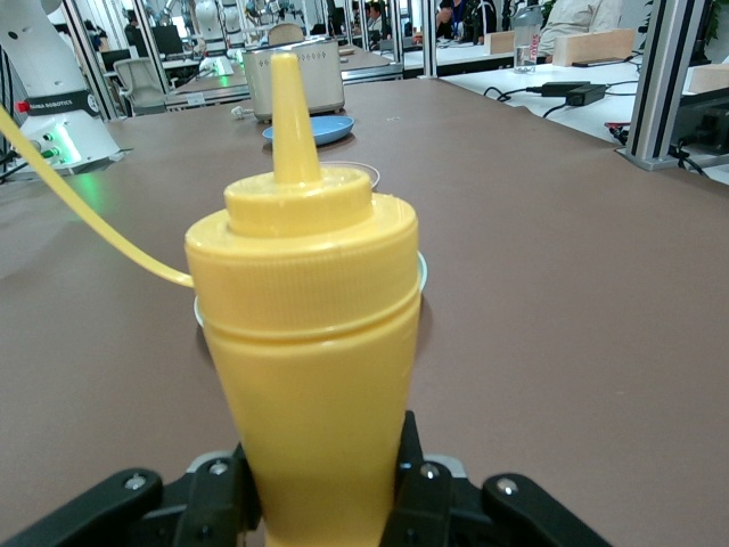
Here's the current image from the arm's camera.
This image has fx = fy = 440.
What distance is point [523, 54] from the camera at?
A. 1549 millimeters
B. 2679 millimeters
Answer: A
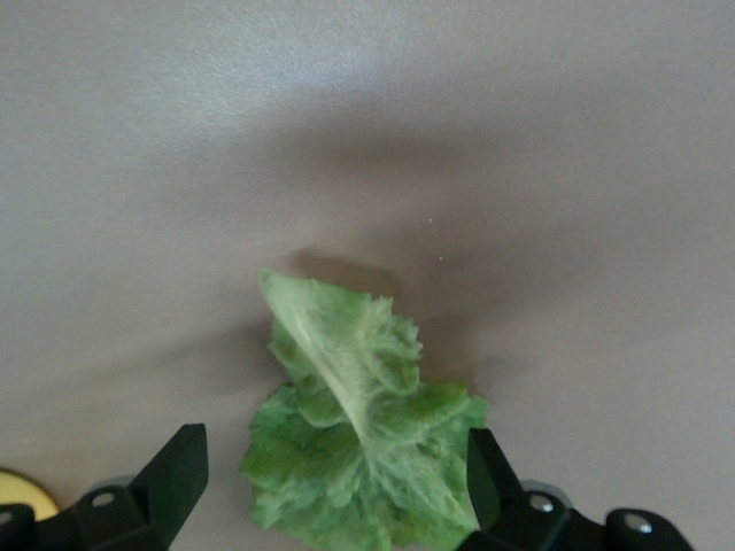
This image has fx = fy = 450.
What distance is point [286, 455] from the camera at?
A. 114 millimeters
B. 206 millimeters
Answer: B
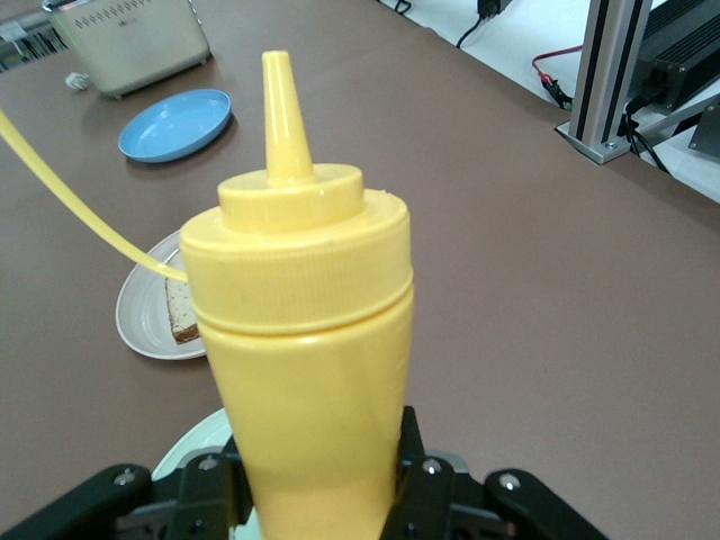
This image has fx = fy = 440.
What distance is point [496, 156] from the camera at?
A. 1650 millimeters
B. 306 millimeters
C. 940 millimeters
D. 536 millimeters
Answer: D
